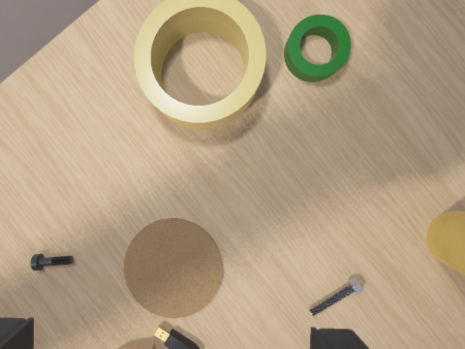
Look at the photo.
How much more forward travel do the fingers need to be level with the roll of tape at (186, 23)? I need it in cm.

16.8

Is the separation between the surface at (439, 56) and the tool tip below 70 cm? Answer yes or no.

yes

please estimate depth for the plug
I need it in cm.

30.2

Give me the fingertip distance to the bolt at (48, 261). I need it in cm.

22.4

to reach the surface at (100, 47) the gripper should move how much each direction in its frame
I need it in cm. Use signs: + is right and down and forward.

-8.4, -17.5, 19.5

